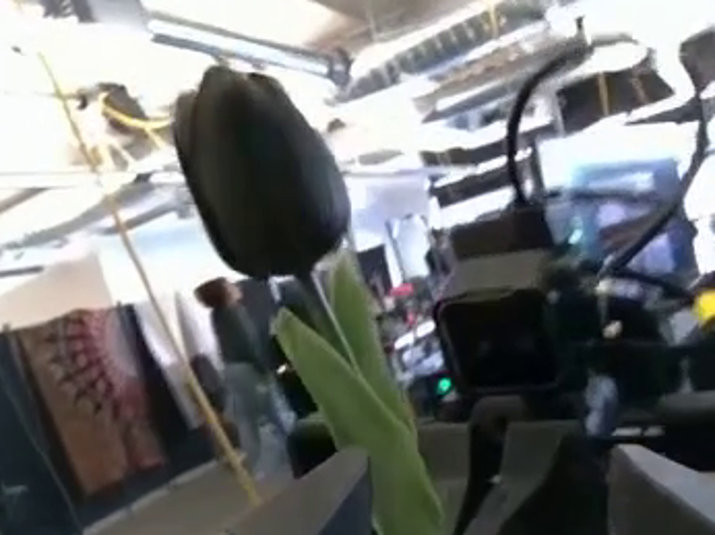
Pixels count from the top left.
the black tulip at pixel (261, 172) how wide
About 31 millimetres across.
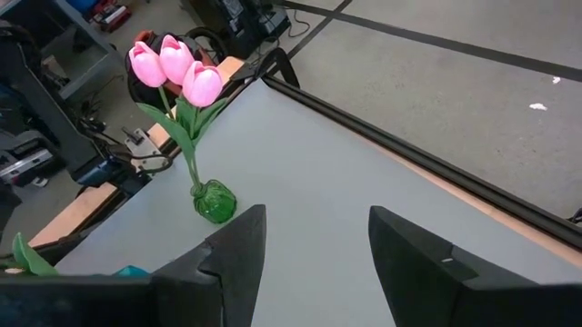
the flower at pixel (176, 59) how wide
About 29 millimetres across.
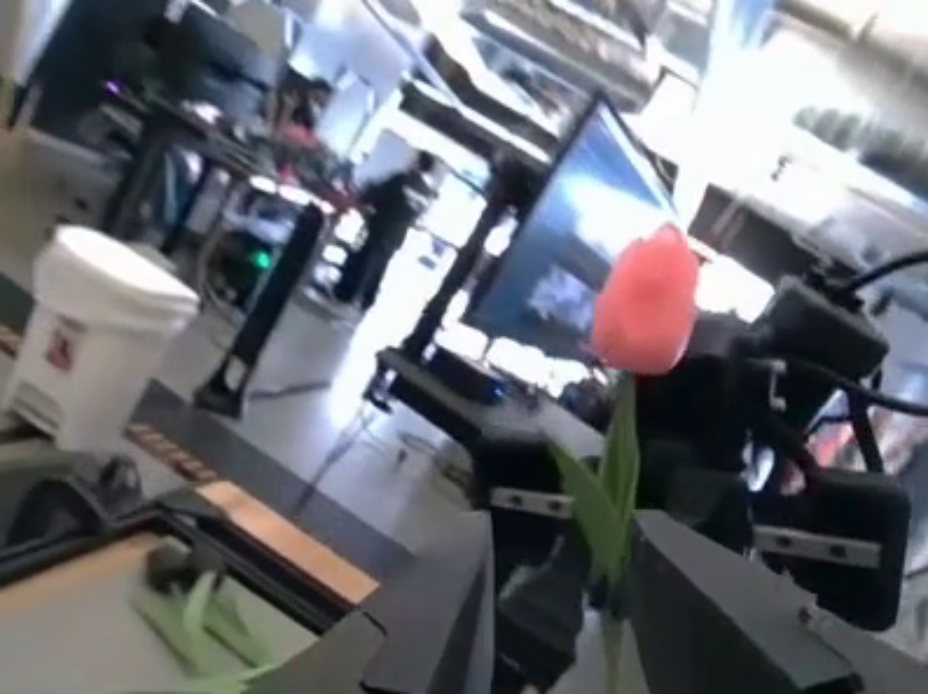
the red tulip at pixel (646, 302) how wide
About 31 millimetres across.
